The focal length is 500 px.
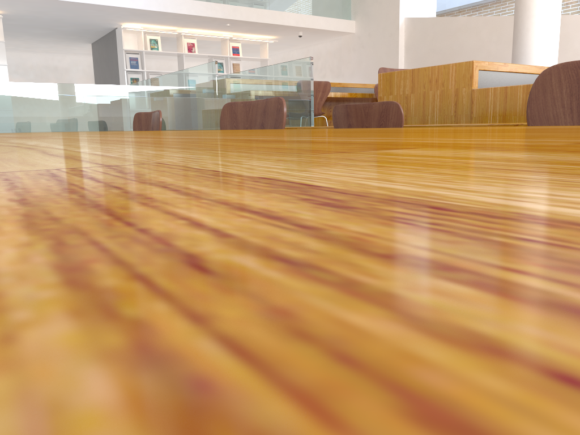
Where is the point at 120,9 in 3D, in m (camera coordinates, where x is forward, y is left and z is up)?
(7.34, 2.48, 3.03)

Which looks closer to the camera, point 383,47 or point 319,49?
point 383,47

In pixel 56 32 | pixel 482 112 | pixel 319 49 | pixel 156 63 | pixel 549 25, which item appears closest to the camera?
pixel 482 112

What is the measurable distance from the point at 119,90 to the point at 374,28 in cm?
466

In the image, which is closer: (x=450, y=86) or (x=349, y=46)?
(x=450, y=86)

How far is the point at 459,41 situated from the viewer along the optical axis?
7.79 meters

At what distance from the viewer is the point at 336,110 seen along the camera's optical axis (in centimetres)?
202

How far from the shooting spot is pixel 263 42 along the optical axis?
994 centimetres

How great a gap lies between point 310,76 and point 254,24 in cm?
537

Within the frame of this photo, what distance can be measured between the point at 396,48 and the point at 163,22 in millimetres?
3962

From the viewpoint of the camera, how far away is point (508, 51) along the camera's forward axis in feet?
23.4

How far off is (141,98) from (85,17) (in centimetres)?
589

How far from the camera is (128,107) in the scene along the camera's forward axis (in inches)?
115

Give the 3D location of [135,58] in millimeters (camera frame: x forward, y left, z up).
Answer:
(8599, 2642, 2720)

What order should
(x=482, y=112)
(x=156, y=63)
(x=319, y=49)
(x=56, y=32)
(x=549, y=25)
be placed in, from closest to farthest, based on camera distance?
(x=482, y=112) < (x=549, y=25) < (x=56, y=32) < (x=319, y=49) < (x=156, y=63)

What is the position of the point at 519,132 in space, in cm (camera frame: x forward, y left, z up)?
(21, -10, 4)

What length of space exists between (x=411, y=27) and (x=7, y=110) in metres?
7.46

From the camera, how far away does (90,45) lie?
34.0 feet

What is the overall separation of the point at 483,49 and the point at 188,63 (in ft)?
27.0

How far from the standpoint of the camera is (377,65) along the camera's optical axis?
9153 mm

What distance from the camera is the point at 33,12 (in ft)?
24.2

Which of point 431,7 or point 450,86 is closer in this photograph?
point 450,86

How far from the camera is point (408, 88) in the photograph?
321cm
